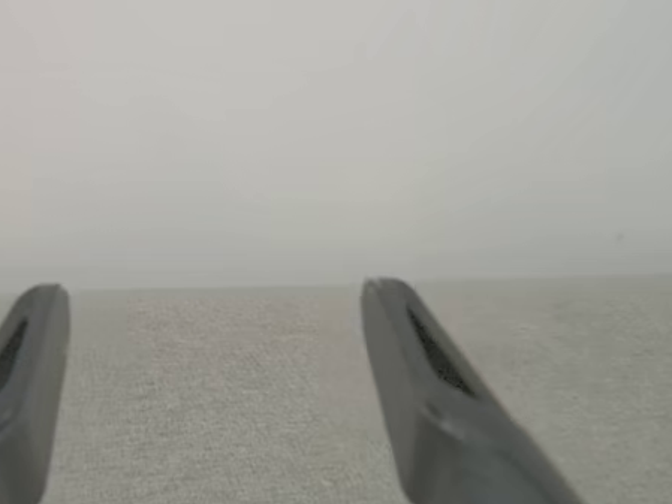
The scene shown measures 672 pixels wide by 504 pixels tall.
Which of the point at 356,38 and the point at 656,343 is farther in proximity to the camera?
the point at 356,38

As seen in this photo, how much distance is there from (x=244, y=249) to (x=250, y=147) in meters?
0.091

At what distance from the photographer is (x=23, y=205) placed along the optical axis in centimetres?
53.3

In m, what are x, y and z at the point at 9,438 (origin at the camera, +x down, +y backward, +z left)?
(0.019, -0.073, 0.033)

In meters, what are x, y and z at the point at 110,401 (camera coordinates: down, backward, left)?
(0.068, -0.330, 0.102)

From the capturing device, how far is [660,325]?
42.7cm

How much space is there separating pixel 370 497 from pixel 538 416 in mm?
96

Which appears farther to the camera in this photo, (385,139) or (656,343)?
(385,139)

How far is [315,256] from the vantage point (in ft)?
2.158

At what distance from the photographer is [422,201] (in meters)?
0.677

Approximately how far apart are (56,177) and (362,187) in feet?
0.850

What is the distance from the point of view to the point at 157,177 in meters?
0.566

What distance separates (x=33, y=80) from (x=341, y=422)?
332 millimetres

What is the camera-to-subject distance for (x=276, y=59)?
557 mm

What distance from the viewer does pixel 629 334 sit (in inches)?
16.38

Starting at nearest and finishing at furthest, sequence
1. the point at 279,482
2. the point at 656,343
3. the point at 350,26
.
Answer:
1. the point at 279,482
2. the point at 656,343
3. the point at 350,26

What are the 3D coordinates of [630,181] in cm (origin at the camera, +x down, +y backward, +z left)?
(-7.1, -76.9, -28.7)

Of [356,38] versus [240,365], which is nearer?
[240,365]

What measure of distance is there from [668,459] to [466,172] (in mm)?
383

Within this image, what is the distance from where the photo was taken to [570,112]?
0.698m

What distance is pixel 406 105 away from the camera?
2.050 feet

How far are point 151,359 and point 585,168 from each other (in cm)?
51.6

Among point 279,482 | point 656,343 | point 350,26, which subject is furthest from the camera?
point 350,26
